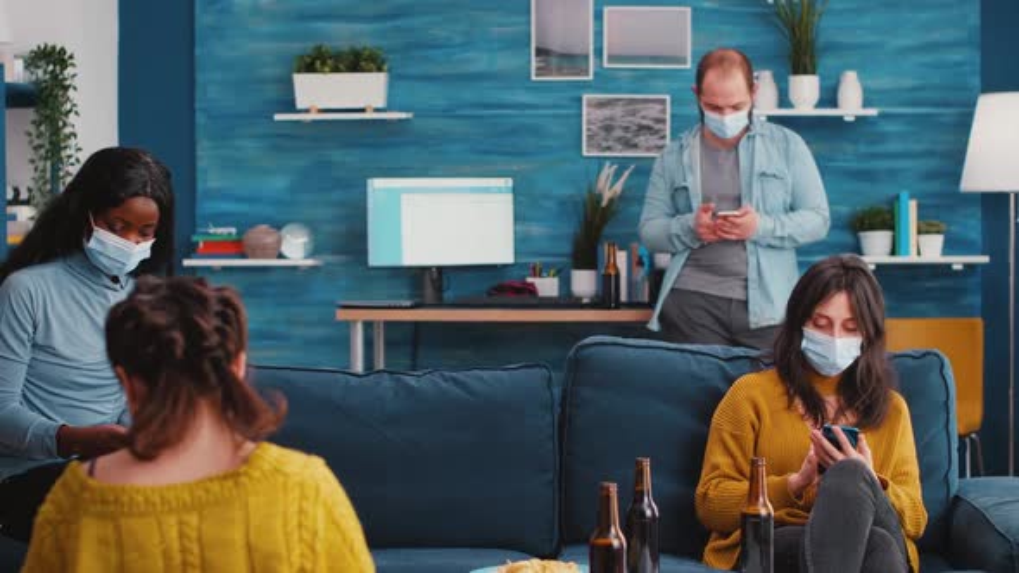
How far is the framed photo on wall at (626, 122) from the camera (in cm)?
623.0
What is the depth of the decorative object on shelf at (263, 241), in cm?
618.4
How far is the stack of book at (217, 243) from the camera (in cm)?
624.6
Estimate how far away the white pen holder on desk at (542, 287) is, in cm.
612.5
